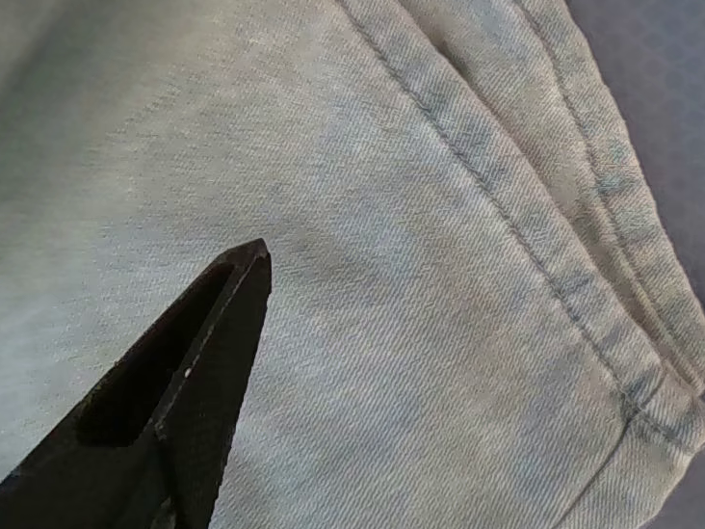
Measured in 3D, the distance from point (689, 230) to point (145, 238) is 17.2 cm.
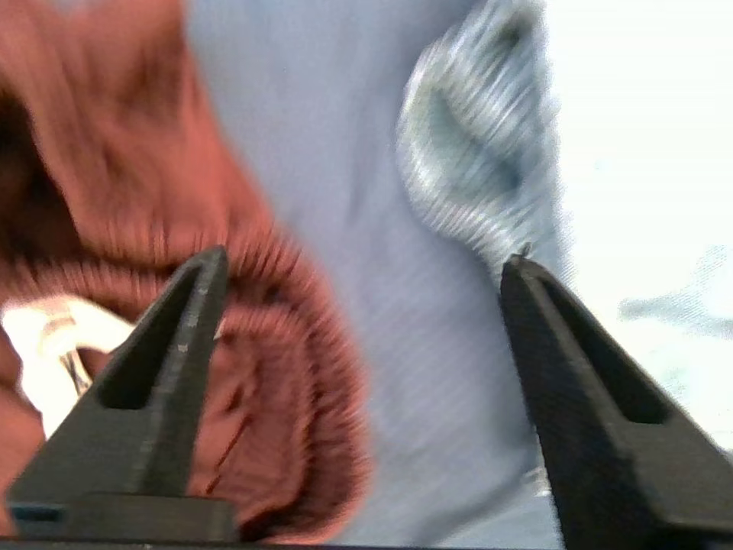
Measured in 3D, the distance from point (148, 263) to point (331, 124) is 12.2 cm.
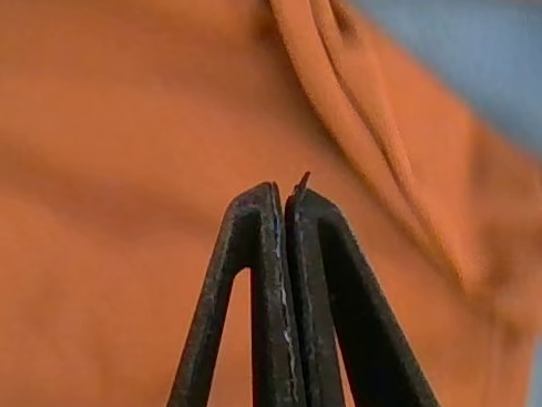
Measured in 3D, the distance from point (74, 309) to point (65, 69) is 7.6 cm.
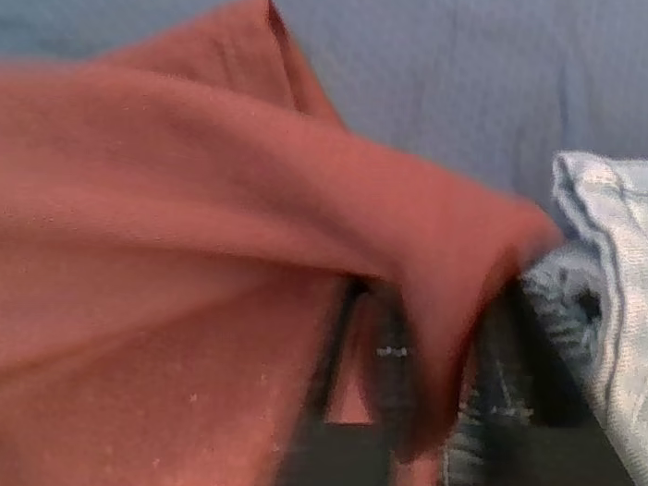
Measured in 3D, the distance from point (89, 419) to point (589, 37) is 24.5 cm.
